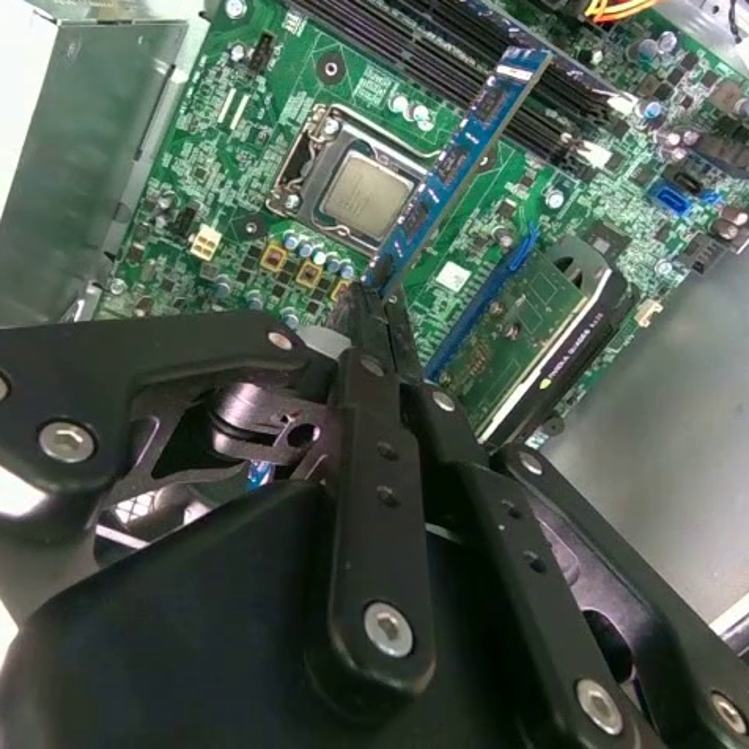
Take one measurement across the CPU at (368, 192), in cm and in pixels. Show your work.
True span ≈ 3.0 cm
Edge pixels: (349, 228), (383, 165)
Span in the image = √((383 - 349)² + (228 - 165)²) = 72 px
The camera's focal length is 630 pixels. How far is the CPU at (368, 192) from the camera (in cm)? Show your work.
Distance = focal length · true span / span in the image = 630 · 3.0 / 72 = 26.2 cm
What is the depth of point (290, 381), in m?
0.121
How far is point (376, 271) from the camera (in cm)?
17.7
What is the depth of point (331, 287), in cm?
29.6
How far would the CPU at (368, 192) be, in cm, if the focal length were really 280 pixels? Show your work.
Distance = focal length · true span / span in the image = 280 · 3.0 / 72 = 11.7 cm
